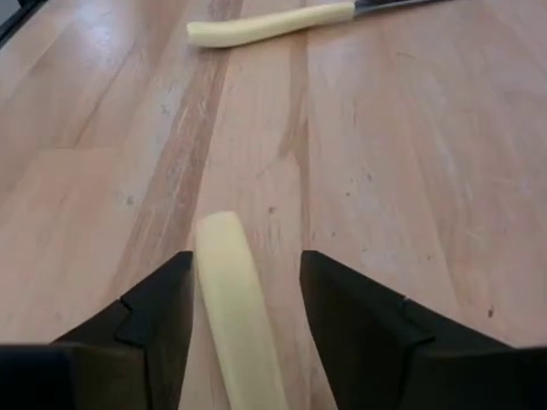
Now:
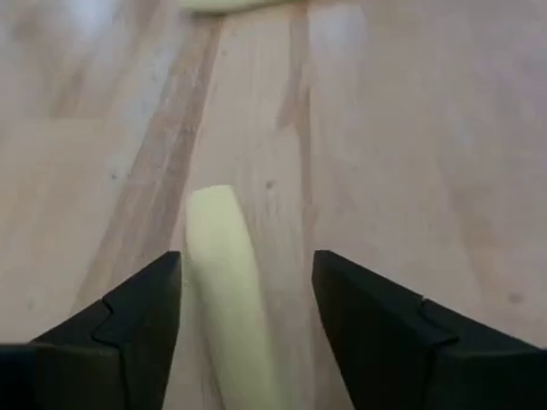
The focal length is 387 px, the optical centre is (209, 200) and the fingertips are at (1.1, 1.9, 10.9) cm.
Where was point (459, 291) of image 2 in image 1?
[441, 306]
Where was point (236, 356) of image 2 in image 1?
[242, 366]
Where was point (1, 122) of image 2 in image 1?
[25, 150]
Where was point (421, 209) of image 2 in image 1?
[409, 232]
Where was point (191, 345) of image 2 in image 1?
[203, 356]
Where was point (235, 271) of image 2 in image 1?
[240, 288]
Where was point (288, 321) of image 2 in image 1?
[289, 334]
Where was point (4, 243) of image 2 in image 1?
[34, 259]
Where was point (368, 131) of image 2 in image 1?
[362, 161]
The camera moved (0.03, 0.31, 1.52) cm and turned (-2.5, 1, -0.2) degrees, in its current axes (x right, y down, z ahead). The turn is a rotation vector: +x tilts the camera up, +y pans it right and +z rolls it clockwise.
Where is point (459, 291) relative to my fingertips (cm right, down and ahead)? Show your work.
Same point in image 1: (441, 306)
Lens distortion: small
With the camera's turn undone = (441, 306) rotated by (2.5, -1, 0.2) degrees = (429, 288)
Shift in x = 429 - 459 = -30 px
Pixels from centre = 429 - 209 = 220 px
Depth = (focal length · move right - pixels from centre · move ahead) / shift = (387 · 0.03 - 220 · 1.52) / (-30) = (11.61 - 334.4) / (-30) = -322.79 / (-30) = 10.8 cm
Right of the camera = (x - centre x) · depth / focal length = (459 - 209) · 10.8 / 387 = 7.0 cm
Down from the camera = (y - centre y) · depth / focal length = (291 - 200) · 10.8 / 387 = 2.5 cm
From the fingertips = (right, down, depth) - fingertips = (7.0, 2.5, 10.8) - (1.1, 1.9, 10.9) = (5.9, 0.6, -0.1) cm
Between the fingers? no
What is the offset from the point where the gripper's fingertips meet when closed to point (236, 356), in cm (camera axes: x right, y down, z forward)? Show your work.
Same point in image 1: (242, 366)
Lens distortion: small, but there's too little parallax to triangulate reliably
Estimated depth ≈ 9.9 cm
Right of the camera = (x - centre x) · depth / focal length = (236 - 209) · 9.9 / 387 = 0.7 cm
Down from the camera = (y - centre y) · depth / focal length = (356 - 200) · 9.9 / 387 = 4.0 cm
From the fingertips = (right, down, depth) - fingertips = (0.7, 4.0, 9.9) - (1.1, 1.9, 10.9) = (-0.4, 2.1, -1.0) cm
Between the fingers? maybe
